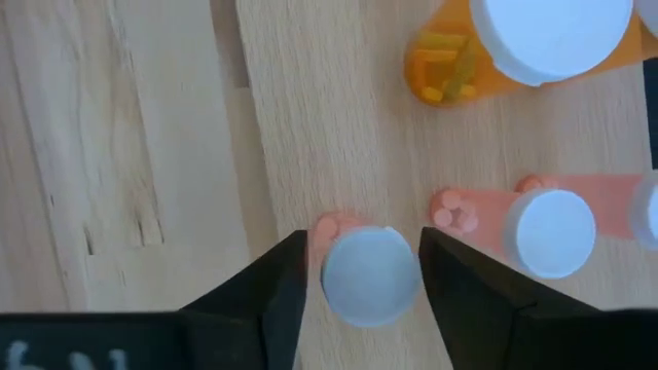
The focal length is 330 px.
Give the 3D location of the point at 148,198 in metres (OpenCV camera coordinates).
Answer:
(-0.100, 0.007, 0.180)

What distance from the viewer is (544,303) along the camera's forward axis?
6.0 cm

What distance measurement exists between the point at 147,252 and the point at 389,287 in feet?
0.490

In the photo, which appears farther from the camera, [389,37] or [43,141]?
[43,141]

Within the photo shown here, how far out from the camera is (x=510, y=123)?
15.9 centimetres

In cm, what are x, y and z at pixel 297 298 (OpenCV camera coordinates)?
(-1.0, 3.0, 8.9)

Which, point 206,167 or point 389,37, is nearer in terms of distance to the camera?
point 389,37

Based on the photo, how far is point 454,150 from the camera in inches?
6.13

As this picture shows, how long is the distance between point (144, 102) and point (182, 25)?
0.152 feet

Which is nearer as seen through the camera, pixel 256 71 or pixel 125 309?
pixel 256 71

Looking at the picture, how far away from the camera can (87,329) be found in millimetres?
36

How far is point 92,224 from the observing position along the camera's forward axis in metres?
0.176

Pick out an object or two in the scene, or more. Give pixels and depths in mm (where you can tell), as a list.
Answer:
- shelf board [307,122]: 145 mm
- pink bottle [334,228]

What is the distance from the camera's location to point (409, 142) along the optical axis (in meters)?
0.152

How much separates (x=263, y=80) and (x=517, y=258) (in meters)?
0.115

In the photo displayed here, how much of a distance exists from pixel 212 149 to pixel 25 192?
0.097 meters

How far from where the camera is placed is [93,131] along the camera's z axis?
0.174 metres

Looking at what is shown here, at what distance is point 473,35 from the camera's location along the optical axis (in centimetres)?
9.6
